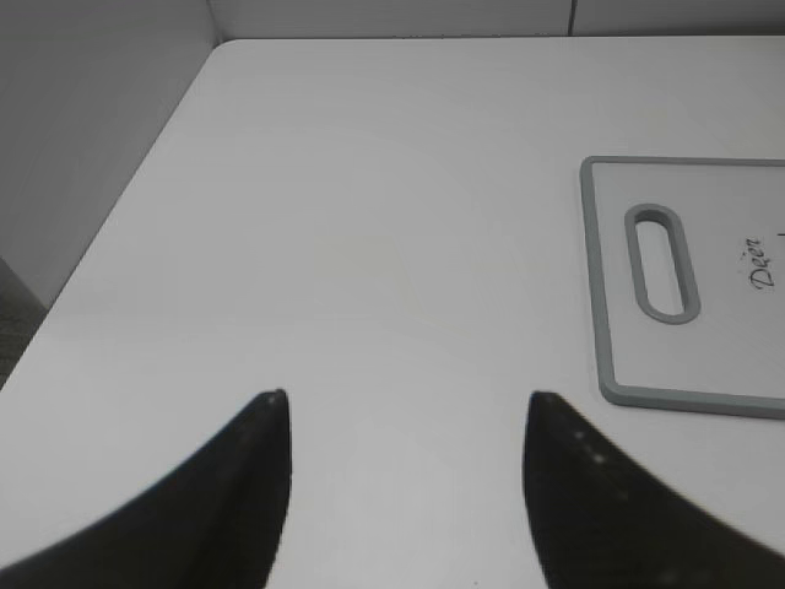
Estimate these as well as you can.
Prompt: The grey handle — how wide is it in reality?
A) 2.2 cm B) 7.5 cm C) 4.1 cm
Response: C)

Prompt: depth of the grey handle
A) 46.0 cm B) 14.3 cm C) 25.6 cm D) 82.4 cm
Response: A)

